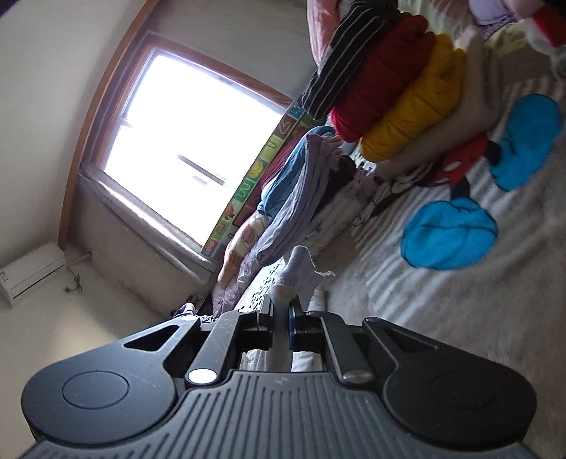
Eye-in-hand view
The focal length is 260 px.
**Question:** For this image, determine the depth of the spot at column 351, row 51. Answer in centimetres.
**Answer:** ~23.3 centimetres.

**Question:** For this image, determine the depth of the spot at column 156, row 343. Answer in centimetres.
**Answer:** ~7.2 centimetres.

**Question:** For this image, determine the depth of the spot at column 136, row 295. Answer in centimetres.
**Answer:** ~233.7 centimetres.

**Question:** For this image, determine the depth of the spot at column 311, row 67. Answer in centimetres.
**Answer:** ~148.7 centimetres.

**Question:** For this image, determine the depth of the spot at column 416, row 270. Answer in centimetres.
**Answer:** ~20.5 centimetres.

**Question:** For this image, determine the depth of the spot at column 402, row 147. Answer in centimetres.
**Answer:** ~30.7 centimetres.

